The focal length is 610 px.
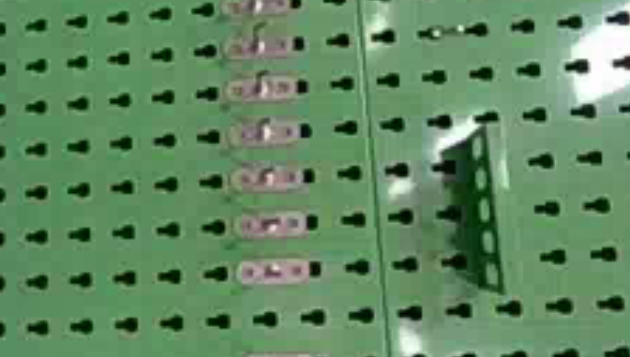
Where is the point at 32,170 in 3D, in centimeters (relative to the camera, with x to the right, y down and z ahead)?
(-32.1, -0.9, 65.0)

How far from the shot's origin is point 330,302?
0.654m

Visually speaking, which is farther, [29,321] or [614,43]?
[614,43]

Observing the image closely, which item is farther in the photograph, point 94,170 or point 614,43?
point 614,43

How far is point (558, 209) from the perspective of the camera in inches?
27.18

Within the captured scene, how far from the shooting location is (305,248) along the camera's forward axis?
660 millimetres

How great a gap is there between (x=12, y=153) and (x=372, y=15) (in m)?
0.438

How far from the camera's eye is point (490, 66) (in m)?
0.696

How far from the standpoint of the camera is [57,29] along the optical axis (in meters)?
0.673

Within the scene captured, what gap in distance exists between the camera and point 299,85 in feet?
2.265

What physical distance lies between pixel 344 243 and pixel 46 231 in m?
0.335

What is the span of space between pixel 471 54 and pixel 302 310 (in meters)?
0.333

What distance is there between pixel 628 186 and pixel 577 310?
0.457 feet

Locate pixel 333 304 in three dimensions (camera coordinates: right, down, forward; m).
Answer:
(0.016, 0.133, 0.654)

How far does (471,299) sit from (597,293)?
12.5cm

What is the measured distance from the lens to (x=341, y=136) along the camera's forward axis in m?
0.676

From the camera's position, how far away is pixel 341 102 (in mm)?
682

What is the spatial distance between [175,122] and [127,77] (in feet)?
0.256

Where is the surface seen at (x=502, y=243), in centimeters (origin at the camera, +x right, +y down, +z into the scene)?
(16.8, 5.9, 59.7)

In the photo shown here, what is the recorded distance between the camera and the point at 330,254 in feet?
2.166
